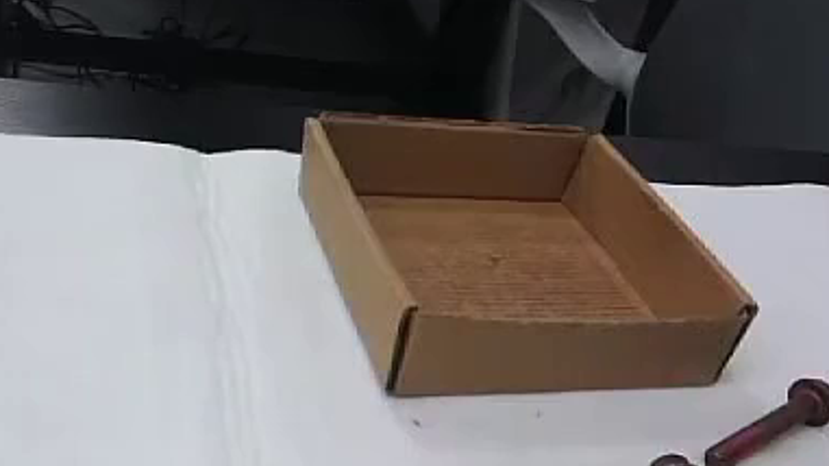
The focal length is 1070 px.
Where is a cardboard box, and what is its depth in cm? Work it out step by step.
Position in the image: (503, 258)
Edge pixels: (327, 254), (710, 254)
Apparent span = 710 − 327 = 383 px
Real span ≈ 16.4 cm
Distance = focal length × real span ÷ apparent span = 1070 × 16.4 ÷ 383 = 45.8 cm
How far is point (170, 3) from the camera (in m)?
2.58
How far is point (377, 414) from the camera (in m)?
0.39
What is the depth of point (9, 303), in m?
0.40
